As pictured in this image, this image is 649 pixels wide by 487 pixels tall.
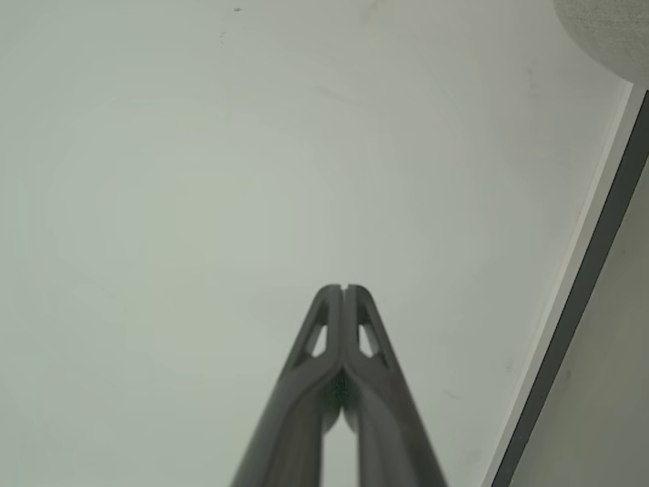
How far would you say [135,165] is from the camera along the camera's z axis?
63.3 centimetres

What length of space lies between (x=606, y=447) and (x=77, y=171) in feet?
2.98

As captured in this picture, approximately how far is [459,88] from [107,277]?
591 millimetres

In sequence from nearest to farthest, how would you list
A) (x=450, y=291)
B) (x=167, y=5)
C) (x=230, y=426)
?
1. (x=167, y=5)
2. (x=450, y=291)
3. (x=230, y=426)

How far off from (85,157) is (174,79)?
0.17 metres

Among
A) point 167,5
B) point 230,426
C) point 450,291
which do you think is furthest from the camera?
point 230,426

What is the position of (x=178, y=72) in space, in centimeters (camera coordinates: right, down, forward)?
(-18.5, -21.6, 58.2)

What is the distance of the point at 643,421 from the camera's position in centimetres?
60.0

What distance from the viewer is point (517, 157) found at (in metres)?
0.64

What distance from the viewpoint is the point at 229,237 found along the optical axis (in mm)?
683

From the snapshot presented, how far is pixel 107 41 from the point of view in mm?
564

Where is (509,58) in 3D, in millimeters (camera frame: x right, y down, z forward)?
(239, -241, 578)

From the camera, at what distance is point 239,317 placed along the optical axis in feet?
2.46

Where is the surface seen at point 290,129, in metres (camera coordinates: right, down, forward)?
(-0.047, -0.154, 0.616)

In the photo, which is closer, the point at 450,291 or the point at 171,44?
the point at 171,44

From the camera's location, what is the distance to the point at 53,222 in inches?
26.24

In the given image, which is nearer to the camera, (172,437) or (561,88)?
(561,88)

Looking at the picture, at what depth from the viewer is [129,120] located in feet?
1.99

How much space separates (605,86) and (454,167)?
0.749ft

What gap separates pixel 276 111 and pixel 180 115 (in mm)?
125

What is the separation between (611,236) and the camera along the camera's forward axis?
2.256ft

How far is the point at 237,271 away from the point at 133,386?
1.039 feet
